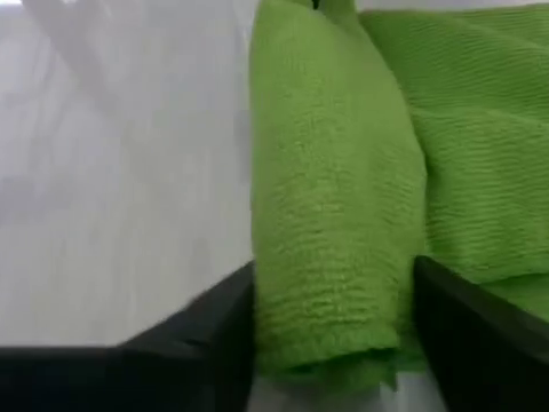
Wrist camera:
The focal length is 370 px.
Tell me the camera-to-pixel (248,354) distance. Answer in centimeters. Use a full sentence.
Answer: Pixel (248,354) appears at a camera distance of 8 centimetres.
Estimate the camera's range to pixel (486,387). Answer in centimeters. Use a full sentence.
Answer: Pixel (486,387) sits 7 centimetres from the camera.
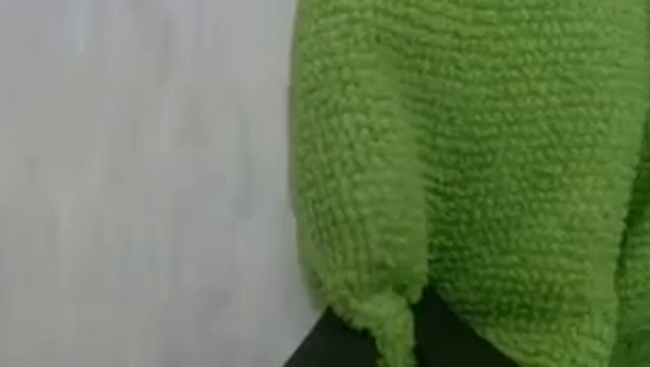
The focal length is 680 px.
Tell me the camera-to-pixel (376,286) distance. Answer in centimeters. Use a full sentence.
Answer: Pixel (376,286) appears at a camera distance of 9 centimetres.
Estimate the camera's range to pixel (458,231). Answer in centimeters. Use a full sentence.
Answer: Pixel (458,231) sits 10 centimetres from the camera.
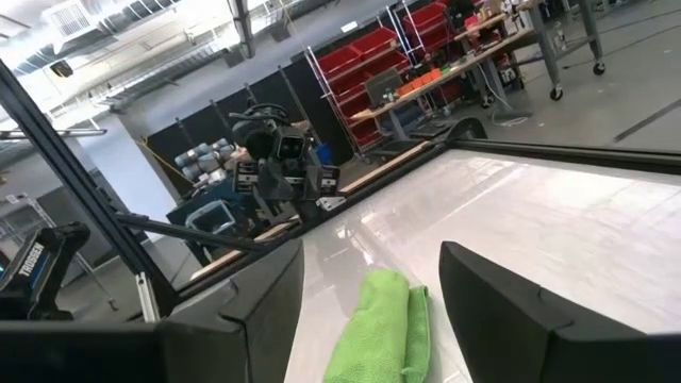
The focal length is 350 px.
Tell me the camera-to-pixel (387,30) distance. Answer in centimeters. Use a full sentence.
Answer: Pixel (387,30) appears at a camera distance of 392 centimetres.
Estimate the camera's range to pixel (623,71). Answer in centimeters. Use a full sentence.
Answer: Pixel (623,71) sits 295 centimetres from the camera.
